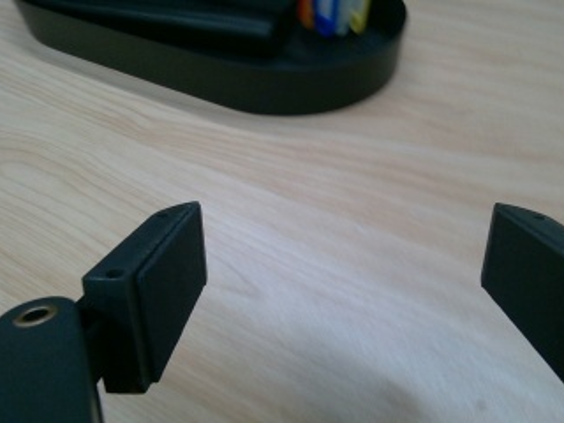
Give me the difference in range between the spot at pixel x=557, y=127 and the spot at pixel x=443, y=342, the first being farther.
About 3.0 inches further away.
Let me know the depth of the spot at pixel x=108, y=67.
Around 10.1 inches.
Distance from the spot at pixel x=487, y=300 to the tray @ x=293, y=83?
About 5.5 inches, straight-line.
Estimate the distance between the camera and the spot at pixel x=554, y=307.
2.8 inches from the camera.
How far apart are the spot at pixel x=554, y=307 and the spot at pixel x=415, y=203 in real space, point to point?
approx 4.2 inches
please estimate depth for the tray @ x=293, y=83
8.0 inches.
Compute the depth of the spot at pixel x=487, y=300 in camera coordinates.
Depth: 5.6 inches.
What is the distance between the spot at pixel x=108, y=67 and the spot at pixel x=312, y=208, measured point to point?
Around 6.9 inches.
